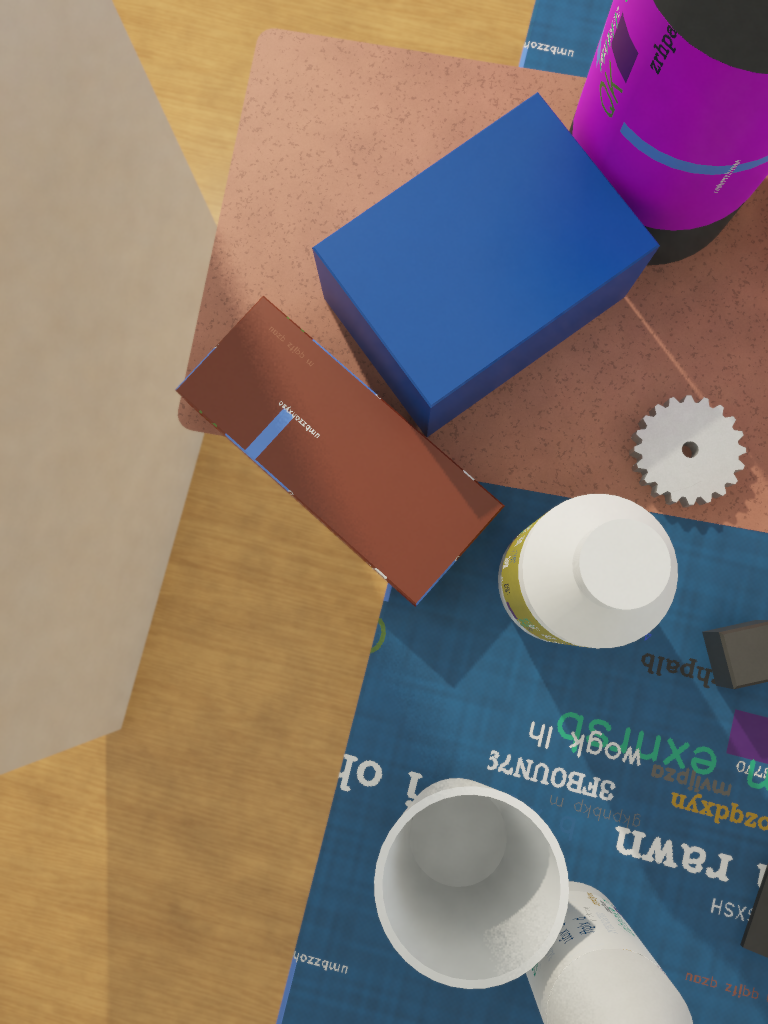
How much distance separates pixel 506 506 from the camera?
430 mm

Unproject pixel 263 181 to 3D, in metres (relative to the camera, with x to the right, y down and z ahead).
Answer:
(-0.060, -0.163, 0.451)

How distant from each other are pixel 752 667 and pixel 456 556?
0.447ft

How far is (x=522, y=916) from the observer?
355 mm

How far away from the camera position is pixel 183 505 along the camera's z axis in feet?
3.85

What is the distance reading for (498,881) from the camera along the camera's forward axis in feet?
1.29

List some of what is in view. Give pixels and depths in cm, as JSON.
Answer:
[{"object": "gear", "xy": [703, 444], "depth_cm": 42.1}, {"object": "cup", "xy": [471, 885], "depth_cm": 40.5}]

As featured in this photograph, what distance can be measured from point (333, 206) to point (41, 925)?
101.5 cm

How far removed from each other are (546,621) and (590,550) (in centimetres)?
4.5

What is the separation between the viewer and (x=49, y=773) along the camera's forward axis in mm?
1138

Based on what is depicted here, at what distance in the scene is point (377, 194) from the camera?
0.45 metres

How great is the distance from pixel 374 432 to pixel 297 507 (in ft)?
2.54

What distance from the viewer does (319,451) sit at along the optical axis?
0.41 m

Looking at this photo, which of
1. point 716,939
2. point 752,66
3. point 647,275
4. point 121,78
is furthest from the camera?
point 121,78

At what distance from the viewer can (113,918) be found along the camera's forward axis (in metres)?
1.11

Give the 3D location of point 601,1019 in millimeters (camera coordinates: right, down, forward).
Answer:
(70, 163, 293)

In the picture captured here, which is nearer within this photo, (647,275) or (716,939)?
(716,939)

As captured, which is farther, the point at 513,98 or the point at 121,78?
the point at 121,78
